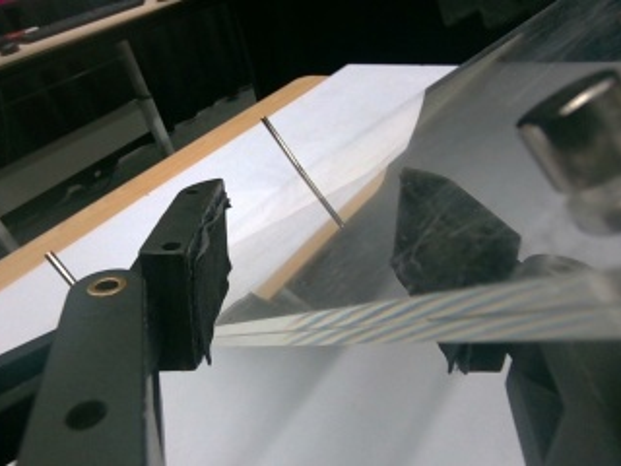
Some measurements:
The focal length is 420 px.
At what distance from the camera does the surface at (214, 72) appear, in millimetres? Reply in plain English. The camera sees the surface at (214, 72) at a depth of 2390 mm.
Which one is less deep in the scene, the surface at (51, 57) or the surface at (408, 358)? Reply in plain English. Weighing the surface at (51, 57) against the surface at (408, 358) for camera distance, the nearer is the surface at (408, 358).
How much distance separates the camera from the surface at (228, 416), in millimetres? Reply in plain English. The camera is separated from the surface at (228, 416) by 224 mm.
